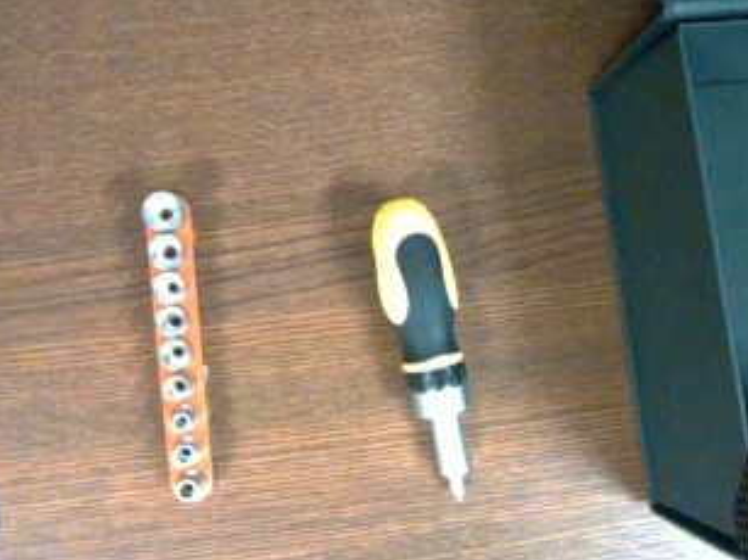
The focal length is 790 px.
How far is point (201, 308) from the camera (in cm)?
32.6
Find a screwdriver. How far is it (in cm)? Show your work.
Pixel: (420, 298)
Edge pixels: (402, 201), (450, 489)
Size in the image = sqrt((450 - 402)**2 + (489 - 201)**2) = 292 px
Physical size ~ 11.8 cm
Distance from the camera = focal length * physical size / size in the image = 790 * 11.8 / 292 = 31.9 cm
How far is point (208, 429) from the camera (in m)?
0.310
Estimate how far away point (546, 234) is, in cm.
34.0
